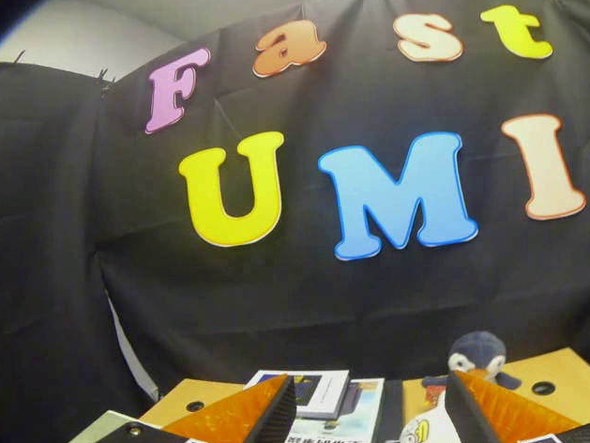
Need to know if point 180,411 is further from the camera than the dark blue penguin plush at 476,358.
Yes.
Please give distance of point 190,175 from point 282,58.
19.2 inches.
Which of the wooden table at 588,389 or point 282,58 is the shorter distance from the camera?
The wooden table at 588,389.
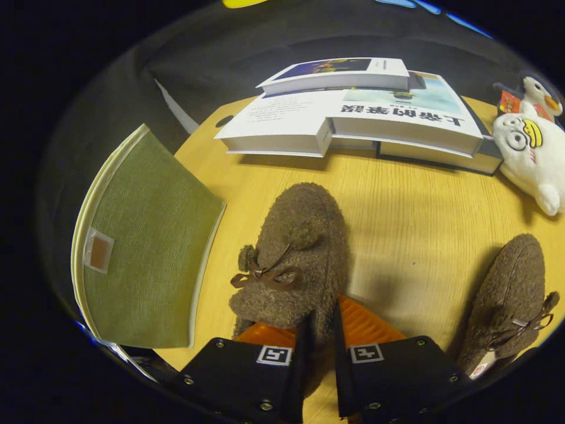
Need to know if the wooden table at 421,217 is further from the camera than the fuzzy brown slipper at 292,253.
Yes.
Please give distance of the wooden table at 421,217 from point 469,177.
4.1 inches.
Which of point 351,189 or point 242,211 is the shorter distance from the camera?
Point 351,189.
